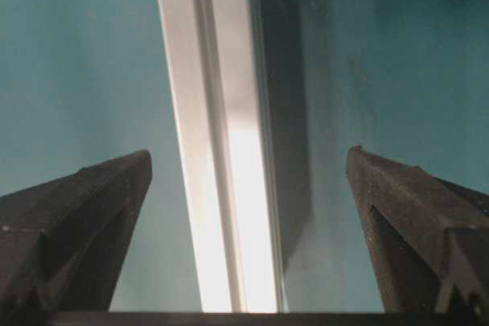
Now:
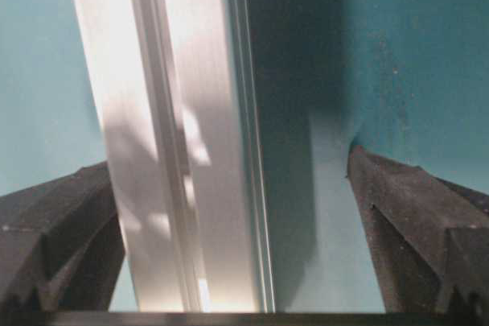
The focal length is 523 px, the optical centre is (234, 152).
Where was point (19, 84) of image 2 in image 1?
[98, 85]
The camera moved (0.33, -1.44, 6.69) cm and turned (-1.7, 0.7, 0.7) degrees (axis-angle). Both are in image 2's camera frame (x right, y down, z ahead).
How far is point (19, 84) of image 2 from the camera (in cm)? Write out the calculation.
Same point in image 1: (98, 85)
Lens distortion: small
With the camera's turn undone = (98, 85) rotated by (1.7, -0.7, -0.7) degrees = (90, 71)
Shift in x = 90 - 19 = 71 px
Pixels from centre = 90 - 234 = -144 px
Depth = (focal length * move right - pixels from centre * move ahead) / shift = (523 * 0.33 - (-144) * 6.69) / 71 = (172.59 - (-963.36)) / 71 = 1135.95 / 71 = 16.0 cm
